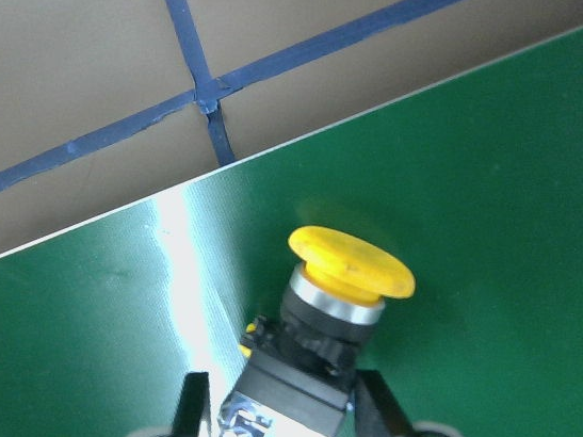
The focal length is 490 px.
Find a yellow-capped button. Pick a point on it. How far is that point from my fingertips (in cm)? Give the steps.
Where the fingertips would meet: pixel (281, 401), depth ≈ 16.0 cm
Yellow-capped button: pixel (346, 266), depth ≈ 14.8 cm
Ahead = object depth - fingertip depth = 14.8 - 16.0 = -1.2 cm
Right of the fingertips ≈ 1.9 cm
Down from the fingertips ≈ -4.5 cm
Distance = √(ahead² + right² + down²) = √((-1.2)² + 1.9² + (-4.5)²) = 5.0 cm
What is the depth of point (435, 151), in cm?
15.6
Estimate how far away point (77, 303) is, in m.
0.188
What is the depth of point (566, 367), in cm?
15.2
